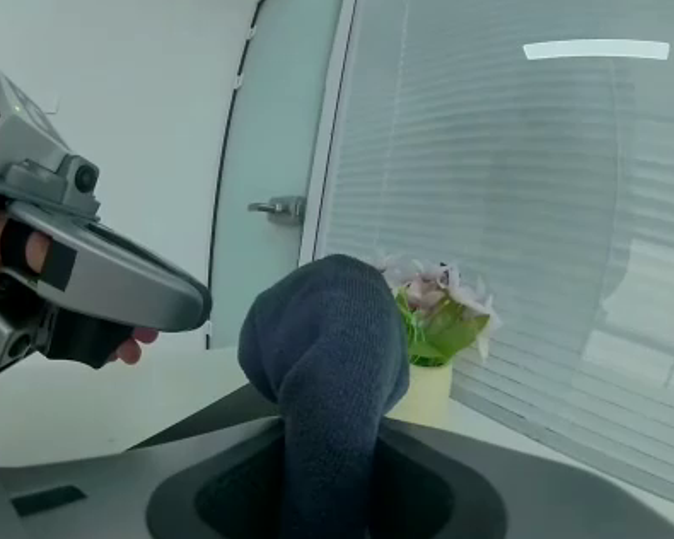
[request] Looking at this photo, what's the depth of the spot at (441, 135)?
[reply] 39.9 cm
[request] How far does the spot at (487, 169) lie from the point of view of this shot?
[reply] 34.4 cm
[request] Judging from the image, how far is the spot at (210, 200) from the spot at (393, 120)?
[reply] 113.6 cm
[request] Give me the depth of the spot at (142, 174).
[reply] 105.3 cm
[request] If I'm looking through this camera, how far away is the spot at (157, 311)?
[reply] 9.7 cm
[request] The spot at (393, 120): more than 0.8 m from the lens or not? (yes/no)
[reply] no
